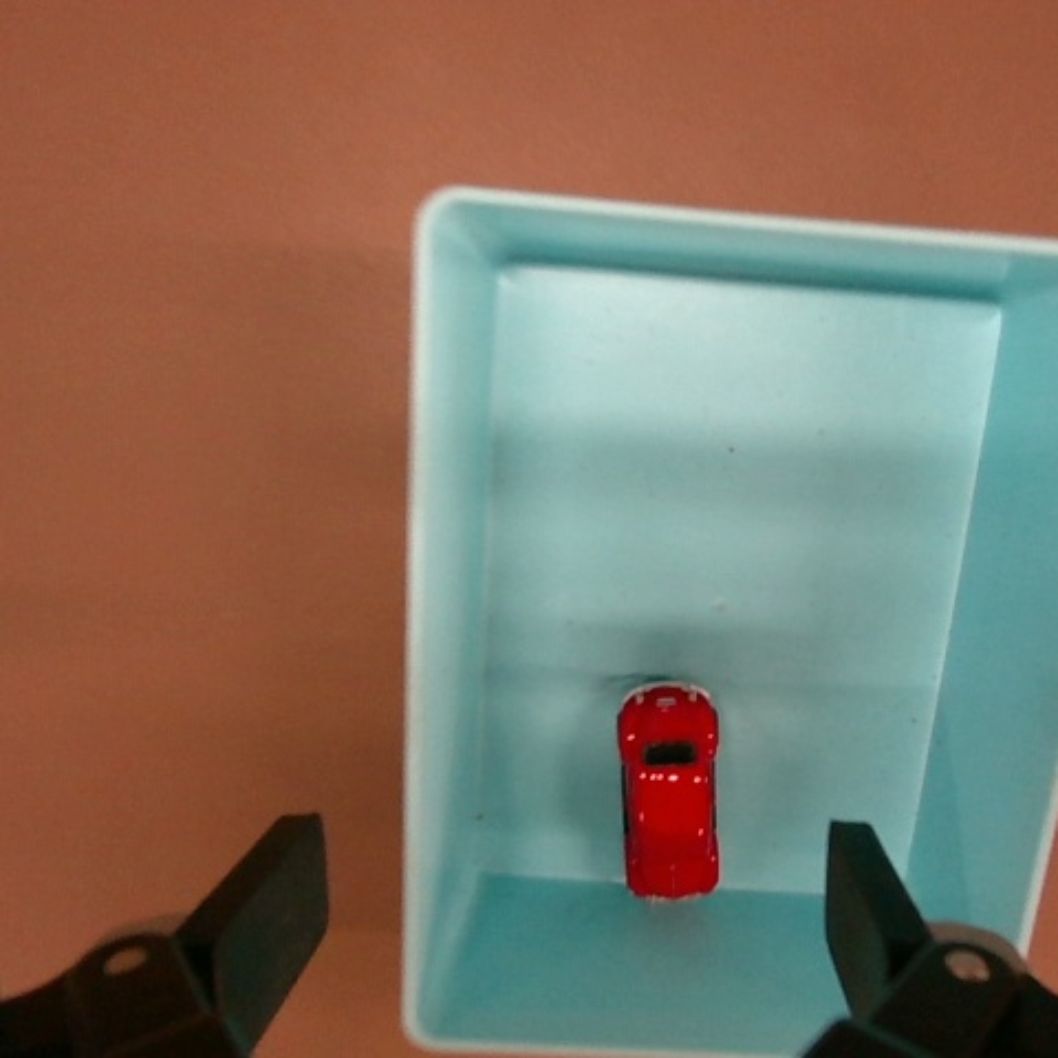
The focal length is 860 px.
- the red beetle toy width estimate: 4.0cm
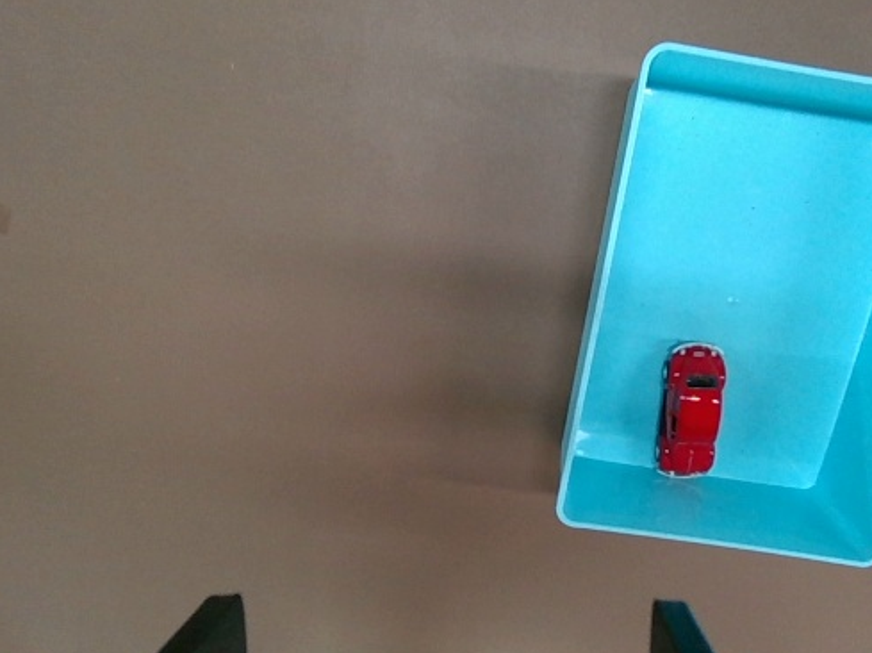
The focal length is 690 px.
- the toy located at (692, 371) width estimate: 4.5cm
